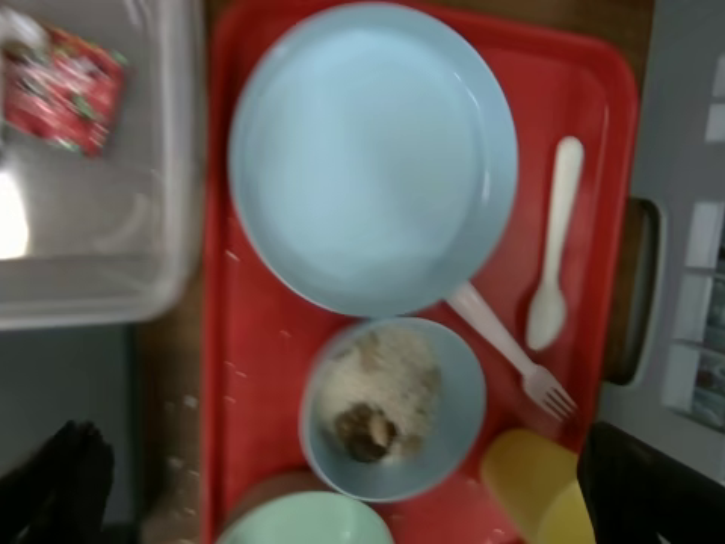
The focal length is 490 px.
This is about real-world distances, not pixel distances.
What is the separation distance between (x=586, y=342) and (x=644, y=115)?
179 mm

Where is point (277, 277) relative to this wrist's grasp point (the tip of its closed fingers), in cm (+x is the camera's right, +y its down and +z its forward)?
(-4.9, -3.1, 21.1)

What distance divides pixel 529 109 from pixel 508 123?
0.037 meters

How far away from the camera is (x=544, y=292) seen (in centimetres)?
36.8

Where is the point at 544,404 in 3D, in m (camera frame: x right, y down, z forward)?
(0.142, 0.104, 0.387)

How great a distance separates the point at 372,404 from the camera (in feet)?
1.074

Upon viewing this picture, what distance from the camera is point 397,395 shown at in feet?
1.089

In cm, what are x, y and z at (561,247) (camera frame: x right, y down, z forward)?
(14.8, -1.8, 37.0)

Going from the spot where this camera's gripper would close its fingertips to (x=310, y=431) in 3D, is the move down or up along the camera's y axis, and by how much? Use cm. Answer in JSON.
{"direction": "down", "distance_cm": 6.6}

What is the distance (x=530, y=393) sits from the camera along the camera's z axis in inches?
15.02

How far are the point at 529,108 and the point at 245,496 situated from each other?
1.064 ft

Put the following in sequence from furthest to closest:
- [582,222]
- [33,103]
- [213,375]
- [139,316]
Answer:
1. [582,222]
2. [213,375]
3. [139,316]
4. [33,103]

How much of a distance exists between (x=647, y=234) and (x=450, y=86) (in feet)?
0.667

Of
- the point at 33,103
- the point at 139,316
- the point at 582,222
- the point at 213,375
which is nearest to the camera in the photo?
the point at 33,103

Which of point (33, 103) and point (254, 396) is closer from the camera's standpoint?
point (33, 103)

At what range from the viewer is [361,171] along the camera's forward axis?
1.019ft

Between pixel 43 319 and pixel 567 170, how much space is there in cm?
34.9

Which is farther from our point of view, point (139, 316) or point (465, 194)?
point (465, 194)

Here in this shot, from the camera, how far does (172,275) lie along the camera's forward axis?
28.2cm

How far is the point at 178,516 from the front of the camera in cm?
31.4

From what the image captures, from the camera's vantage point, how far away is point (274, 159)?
28.8 centimetres

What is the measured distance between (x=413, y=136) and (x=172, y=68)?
148mm

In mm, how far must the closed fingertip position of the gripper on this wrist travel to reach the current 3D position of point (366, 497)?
233

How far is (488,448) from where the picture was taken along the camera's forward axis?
38.2 centimetres

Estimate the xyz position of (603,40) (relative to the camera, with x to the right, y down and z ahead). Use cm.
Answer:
(17.5, -16.8, 35.9)

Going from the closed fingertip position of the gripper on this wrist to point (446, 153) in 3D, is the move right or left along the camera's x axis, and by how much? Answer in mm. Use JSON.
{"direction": "right", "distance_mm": 59}

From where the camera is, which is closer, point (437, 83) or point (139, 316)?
point (139, 316)
